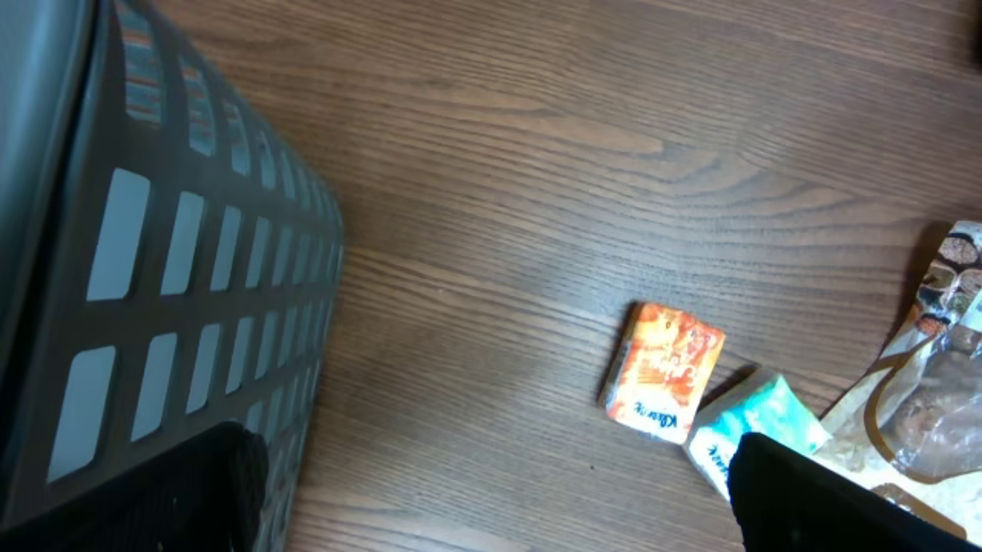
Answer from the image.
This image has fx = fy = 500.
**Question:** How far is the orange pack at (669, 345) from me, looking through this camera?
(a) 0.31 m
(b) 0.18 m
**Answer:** (a) 0.31 m

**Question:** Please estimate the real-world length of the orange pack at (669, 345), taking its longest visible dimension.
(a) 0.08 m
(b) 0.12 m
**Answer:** (a) 0.08 m

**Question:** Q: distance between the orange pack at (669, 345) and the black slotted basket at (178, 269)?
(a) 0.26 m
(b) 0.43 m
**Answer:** (a) 0.26 m

